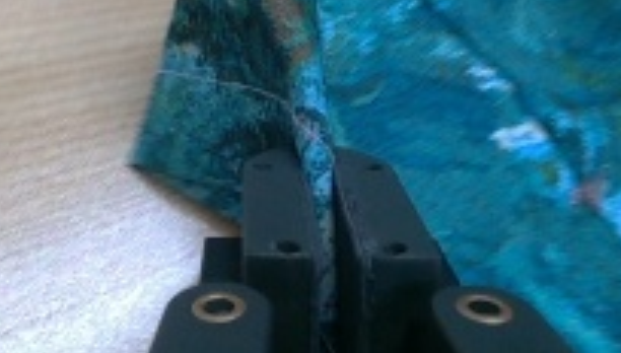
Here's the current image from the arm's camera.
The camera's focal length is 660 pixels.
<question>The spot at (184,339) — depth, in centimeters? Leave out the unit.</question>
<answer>6.5</answer>
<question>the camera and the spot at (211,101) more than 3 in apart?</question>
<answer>yes</answer>
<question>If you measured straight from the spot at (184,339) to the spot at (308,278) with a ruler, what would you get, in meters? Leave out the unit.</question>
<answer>0.018</answer>
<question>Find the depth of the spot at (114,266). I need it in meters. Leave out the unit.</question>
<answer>0.111</answer>
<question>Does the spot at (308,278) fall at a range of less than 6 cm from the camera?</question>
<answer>no</answer>
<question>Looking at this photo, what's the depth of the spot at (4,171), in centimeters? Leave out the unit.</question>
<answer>11.2</answer>
